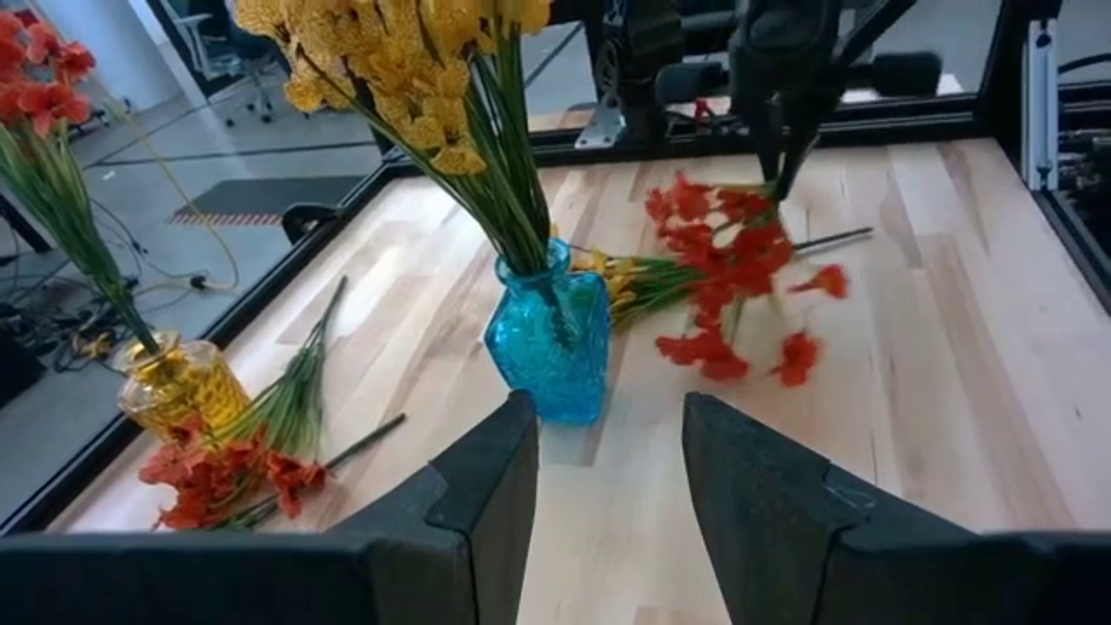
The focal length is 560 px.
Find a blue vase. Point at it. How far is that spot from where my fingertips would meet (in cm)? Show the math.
Where the fingertips would meet: at (612, 416), depth ≈ 11.0 cm
Blue vase: at (549, 323), depth ≈ 34.1 cm
Ahead = object depth - fingertip depth = 34.1 - 11.0 = 23.1 cm
Right of the fingertips ≈ -1.7 cm
Down from the fingertips ≈ -1.5 cm
Straight-line distance = sqrt(ahead^2 + right^2 + down^2) = sqrt(23.1^2 + (-1.7)^2 + (-1.5)^2) = 23.2 cm
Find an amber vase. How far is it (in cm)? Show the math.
Position in the image: (183, 384)
Edges: (133, 342), (222, 430)
Span in the image = sqrt((222 - 133)^2 + (430 - 342)^2) = 125 px
True span ≈ 9.1 cm
Distance from the camera = focal length * true span / span in the image = 560 * 9.1 / 125 = 40.8 cm
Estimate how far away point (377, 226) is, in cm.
69.9
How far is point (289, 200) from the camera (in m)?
3.15
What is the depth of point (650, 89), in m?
0.64
